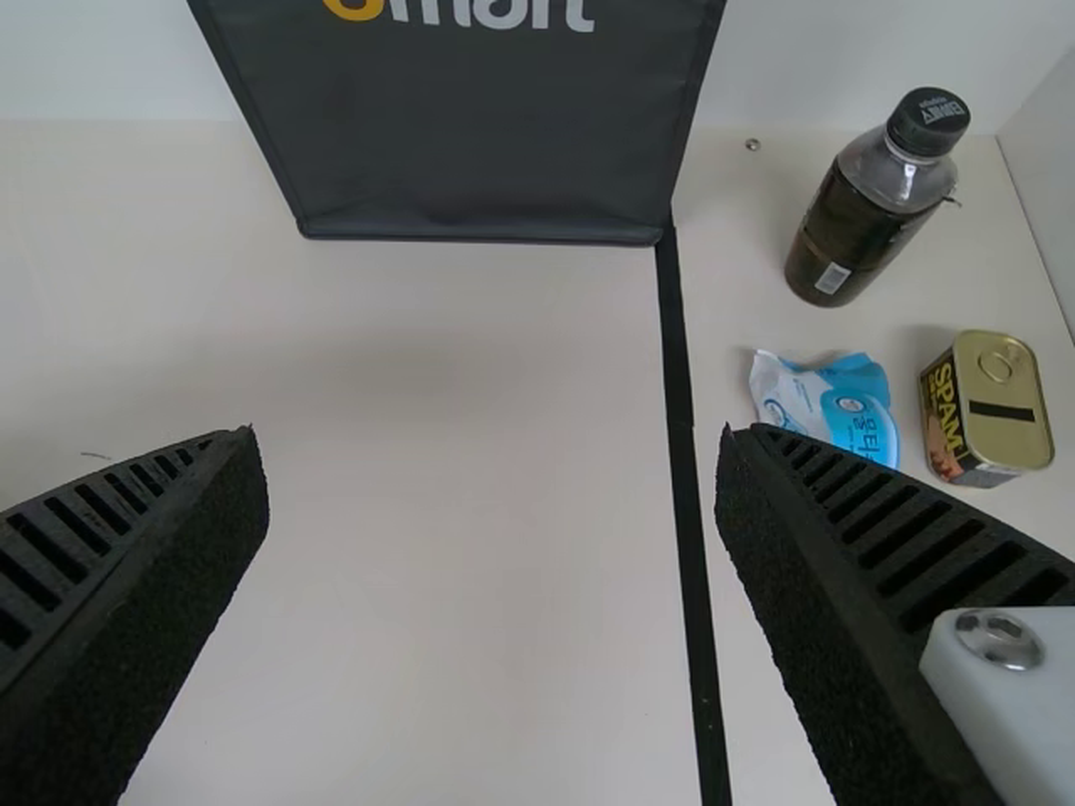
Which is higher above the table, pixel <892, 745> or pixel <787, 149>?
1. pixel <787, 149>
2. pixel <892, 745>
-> 2.
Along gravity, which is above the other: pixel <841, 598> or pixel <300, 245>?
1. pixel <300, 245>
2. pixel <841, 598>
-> 2.
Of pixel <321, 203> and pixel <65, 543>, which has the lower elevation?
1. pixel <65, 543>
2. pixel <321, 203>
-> 2.
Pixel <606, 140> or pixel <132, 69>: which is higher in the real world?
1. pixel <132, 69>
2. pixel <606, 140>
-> 2.
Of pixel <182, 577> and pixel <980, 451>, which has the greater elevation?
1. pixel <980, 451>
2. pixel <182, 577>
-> 2.
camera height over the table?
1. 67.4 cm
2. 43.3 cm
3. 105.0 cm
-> 2.
